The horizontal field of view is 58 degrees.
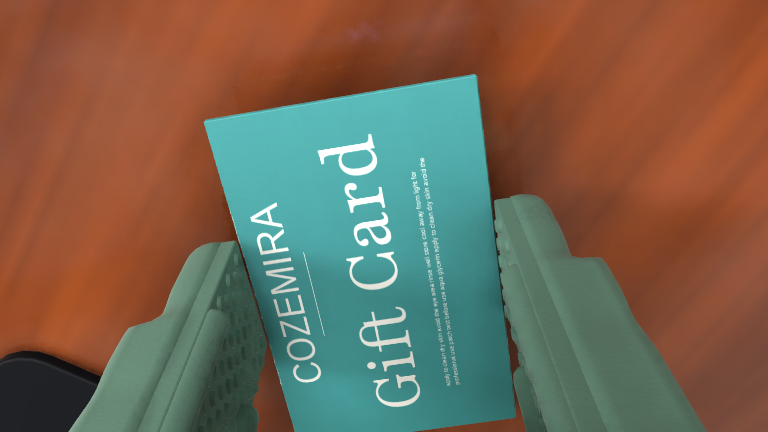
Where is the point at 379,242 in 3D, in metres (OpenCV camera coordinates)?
(-0.001, 0.006, 0.148)

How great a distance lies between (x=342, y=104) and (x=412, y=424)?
82 millimetres

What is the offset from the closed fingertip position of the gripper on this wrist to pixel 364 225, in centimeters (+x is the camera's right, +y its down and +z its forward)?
(-0.2, -1.1, -0.7)

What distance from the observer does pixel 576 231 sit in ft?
0.536

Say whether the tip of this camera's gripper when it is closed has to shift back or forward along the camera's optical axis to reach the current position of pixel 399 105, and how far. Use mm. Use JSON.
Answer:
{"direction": "back", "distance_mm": 18}

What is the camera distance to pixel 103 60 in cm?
14.6

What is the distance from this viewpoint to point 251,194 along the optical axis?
14.3 centimetres

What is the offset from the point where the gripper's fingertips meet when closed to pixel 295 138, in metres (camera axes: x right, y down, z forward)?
(-0.016, -0.028, -0.015)

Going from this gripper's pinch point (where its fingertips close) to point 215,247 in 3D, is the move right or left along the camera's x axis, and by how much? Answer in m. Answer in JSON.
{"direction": "left", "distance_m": 0.033}

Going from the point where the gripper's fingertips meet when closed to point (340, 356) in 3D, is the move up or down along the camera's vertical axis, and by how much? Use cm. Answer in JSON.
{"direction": "down", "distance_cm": 1.9}

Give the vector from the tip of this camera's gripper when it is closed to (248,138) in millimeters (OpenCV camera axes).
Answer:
(-25, -28, -15)

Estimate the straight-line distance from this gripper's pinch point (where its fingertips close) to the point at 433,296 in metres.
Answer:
0.014

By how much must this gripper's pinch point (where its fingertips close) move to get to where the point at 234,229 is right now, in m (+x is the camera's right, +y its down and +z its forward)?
(-0.033, -0.010, 0.010)

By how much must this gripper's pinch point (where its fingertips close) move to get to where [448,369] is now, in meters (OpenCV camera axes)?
(0.017, 0.023, 0.010)

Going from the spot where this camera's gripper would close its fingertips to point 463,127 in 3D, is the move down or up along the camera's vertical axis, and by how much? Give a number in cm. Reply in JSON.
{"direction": "up", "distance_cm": 3.0}

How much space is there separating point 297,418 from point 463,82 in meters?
0.090

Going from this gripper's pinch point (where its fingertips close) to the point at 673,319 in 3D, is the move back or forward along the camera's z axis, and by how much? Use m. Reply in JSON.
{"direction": "forward", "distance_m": 0.021}

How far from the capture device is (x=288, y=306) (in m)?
0.155

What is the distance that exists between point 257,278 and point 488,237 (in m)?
0.051

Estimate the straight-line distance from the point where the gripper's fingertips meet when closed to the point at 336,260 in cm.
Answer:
0.9
